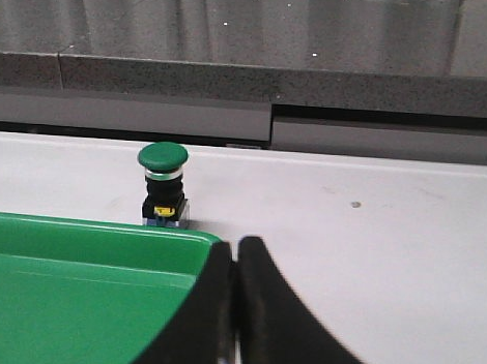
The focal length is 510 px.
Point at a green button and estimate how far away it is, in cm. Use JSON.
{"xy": [160, 156], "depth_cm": 38.6}
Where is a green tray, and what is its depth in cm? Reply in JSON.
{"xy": [26, 306], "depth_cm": 34.9}
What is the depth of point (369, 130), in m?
0.541
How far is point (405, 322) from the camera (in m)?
0.344
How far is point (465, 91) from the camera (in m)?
0.492
